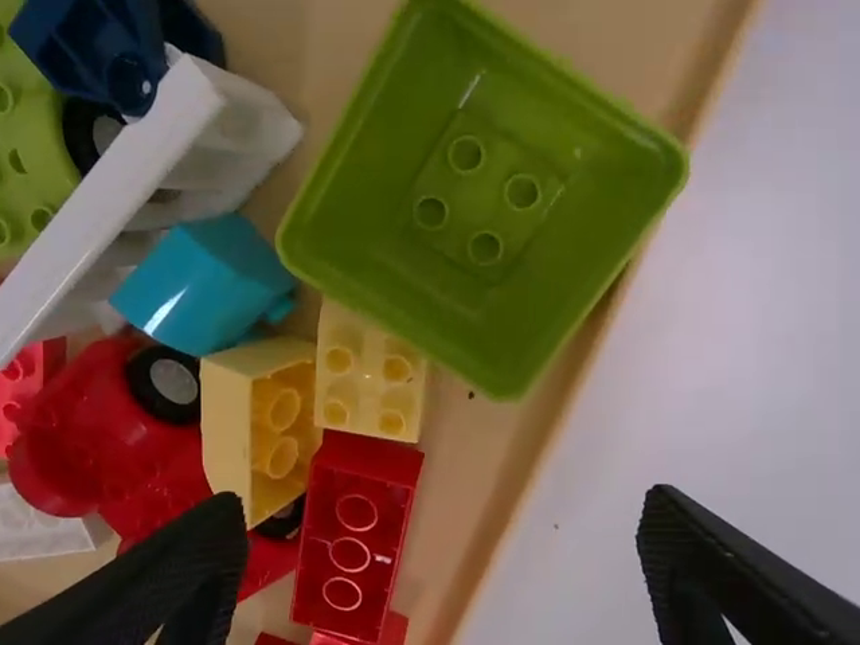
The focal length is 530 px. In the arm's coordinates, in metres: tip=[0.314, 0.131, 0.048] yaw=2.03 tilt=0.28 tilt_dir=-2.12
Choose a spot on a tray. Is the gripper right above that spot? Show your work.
Tray: pixel (484, 476)
Spot straight below the gripper: (479, 383)
Error right in the image: about 0.001 m
Error up in the image: about -0.033 m
Image right, in the arm's axes = (cos(yaw), sin(yaw)) = (cos(2.03), sin(2.03)) = (-0.443, 0.896)
Image up, in the arm's axes = (-sin(yaw), cos(yaw)) = (-0.896, -0.443)
Move = error right * image right + error up * image up = 0.001 * (-0.443, 0.896) + (-0.033) * (-0.896, -0.443) = (0.029, 0.016) m
Target = tip + move = (0.314, 0.131) + (0.029, 0.016) = (0.343, 0.147) m
Distance to move = sqrt(0.029^2 + 0.016^2) = 0.033 m
Lined up (within 0.02 m)? 0.033 >= 0.02, so no
